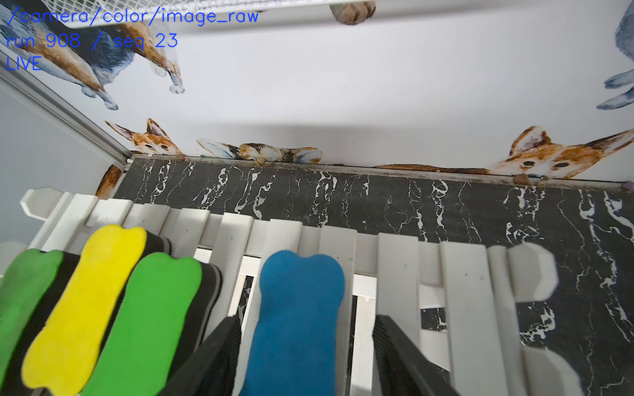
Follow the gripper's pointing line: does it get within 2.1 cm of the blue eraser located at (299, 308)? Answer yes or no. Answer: Yes.
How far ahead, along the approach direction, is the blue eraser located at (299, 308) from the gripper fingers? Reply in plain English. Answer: Looks like 0.6 cm.
